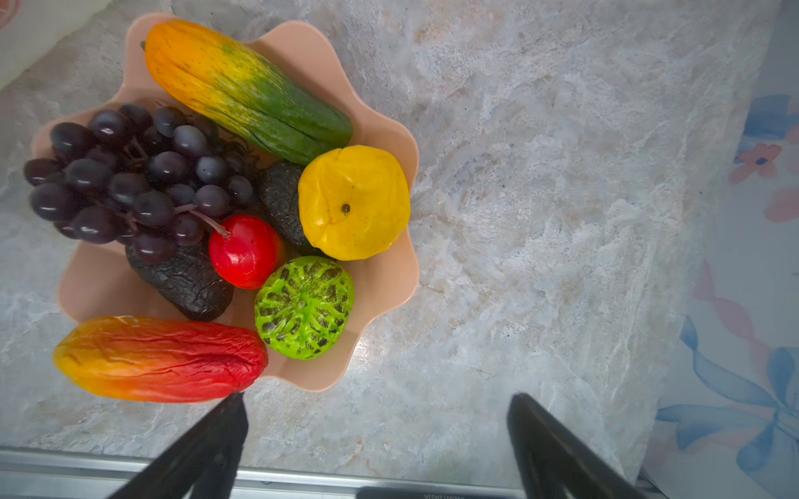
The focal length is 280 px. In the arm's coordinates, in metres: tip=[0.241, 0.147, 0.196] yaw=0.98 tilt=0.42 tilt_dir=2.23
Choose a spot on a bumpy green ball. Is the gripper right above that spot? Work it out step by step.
Bumpy green ball: pixel (306, 295)
Spot straight below the gripper: (360, 301)
Gap right in the picture: about -0.039 m
Gap up in the picture: about 0.015 m
Picture right, in the arm's axes = (cos(yaw), sin(yaw)) = (cos(0.98), sin(0.98)) = (0.557, 0.830)
Picture up, in the arm's axes = (-sin(yaw), cos(yaw)) = (-0.830, 0.557)
Move = gap right * picture right + gap up * picture up = -0.039 * (0.557, 0.830) + 0.015 * (-0.830, 0.557) = (-0.034, -0.024) m
New position = tip + move = (0.241, 0.147) + (-0.034, -0.024) = (0.207, 0.123) m
Length of the move = sqrt((-0.034)^2 + (-0.024)^2) = 0.042 m
Lined up (within 0.02 m)? 0.042 >= 0.02, so no
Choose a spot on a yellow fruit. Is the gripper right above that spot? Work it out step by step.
Yellow fruit: pixel (353, 184)
Spot straight below the gripper: (360, 301)
Gap right in the picture: about -0.008 m
Gap up in the picture: about 0.082 m
Picture right, in the arm's axes = (cos(yaw), sin(yaw)) = (cos(0.98), sin(0.98)) = (0.557, 0.830)
Picture up, in the arm's axes = (-sin(yaw), cos(yaw)) = (-0.830, 0.557)
Move = gap right * picture right + gap up * picture up = -0.008 * (0.557, 0.830) + 0.082 * (-0.830, 0.557) = (-0.073, 0.039) m
New position = tip + move = (0.241, 0.147) + (-0.073, 0.039) = (0.168, 0.186) m
Length of the move = sqrt((-0.073)^2 + 0.039^2) = 0.083 m
Lined up (within 0.02 m)? 0.083 >= 0.02, so no
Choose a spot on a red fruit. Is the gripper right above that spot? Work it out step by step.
Red fruit: pixel (245, 253)
Spot straight below the gripper: (360, 301)
Gap right in the picture: about -0.078 m
Gap up in the picture: about 0.041 m
Picture right, in the arm's axes = (cos(yaw), sin(yaw)) = (cos(0.98), sin(0.98)) = (0.557, 0.830)
Picture up, in the arm's axes = (-sin(yaw), cos(yaw)) = (-0.830, 0.557)
Move = gap right * picture right + gap up * picture up = -0.078 * (0.557, 0.830) + 0.041 * (-0.830, 0.557) = (-0.077, -0.042) m
New position = tip + move = (0.241, 0.147) + (-0.077, -0.042) = (0.164, 0.105) m
Length of the move = sqrt((-0.077)^2 + (-0.042)^2) = 0.088 m
Lined up (within 0.02 m)? 0.088 >= 0.02, so no
